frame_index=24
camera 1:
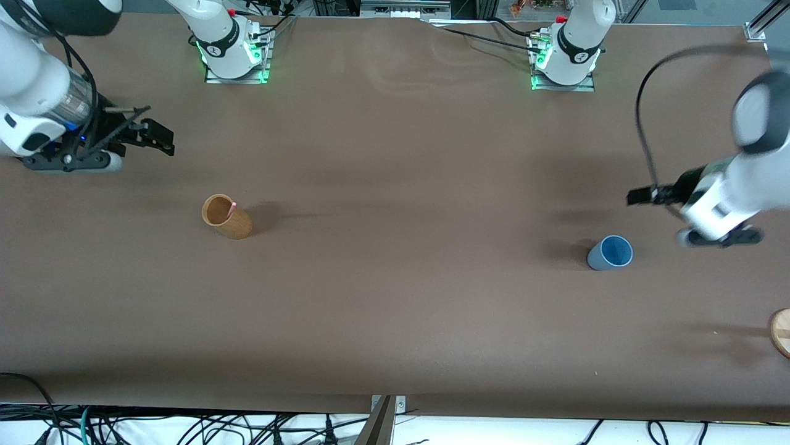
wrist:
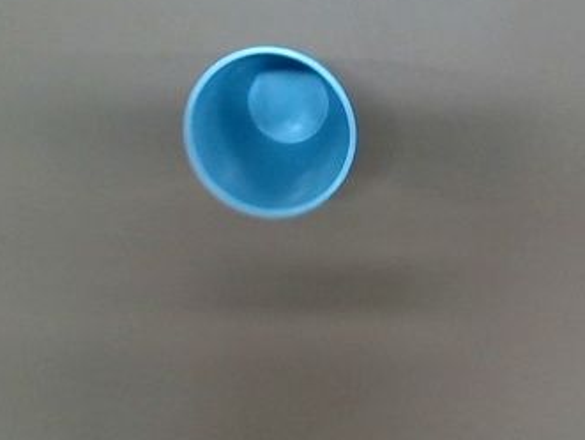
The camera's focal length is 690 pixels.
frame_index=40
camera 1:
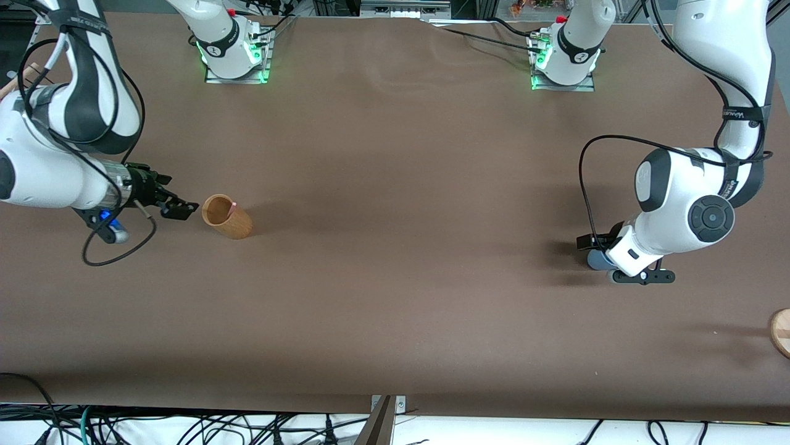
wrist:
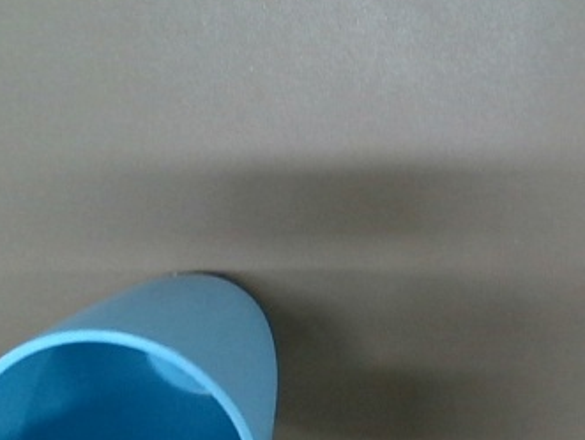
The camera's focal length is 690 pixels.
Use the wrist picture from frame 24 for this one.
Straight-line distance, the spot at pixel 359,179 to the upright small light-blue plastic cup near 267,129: 63 mm.
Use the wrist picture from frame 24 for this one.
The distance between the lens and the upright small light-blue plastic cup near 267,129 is 418 mm.
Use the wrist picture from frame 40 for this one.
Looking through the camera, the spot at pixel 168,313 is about 205 mm away.
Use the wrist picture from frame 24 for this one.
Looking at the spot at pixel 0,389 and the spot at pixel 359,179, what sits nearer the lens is the spot at pixel 359,179.
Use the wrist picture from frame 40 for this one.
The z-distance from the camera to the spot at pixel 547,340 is 258 mm.
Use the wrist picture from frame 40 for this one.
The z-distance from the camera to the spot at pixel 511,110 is 243 mm.
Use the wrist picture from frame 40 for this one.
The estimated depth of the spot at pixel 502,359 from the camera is 262 mm.
